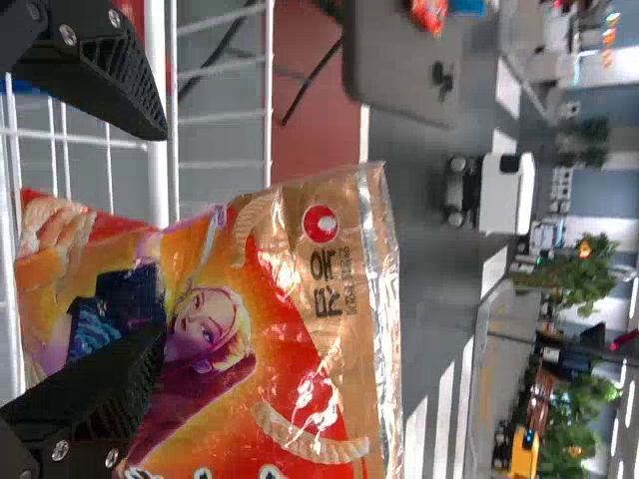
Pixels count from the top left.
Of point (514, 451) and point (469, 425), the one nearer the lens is point (469, 425).
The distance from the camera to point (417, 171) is 314 cm.
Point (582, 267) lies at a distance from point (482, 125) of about 400 cm.
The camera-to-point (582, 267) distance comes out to 690 cm.
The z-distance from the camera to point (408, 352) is 336 cm.
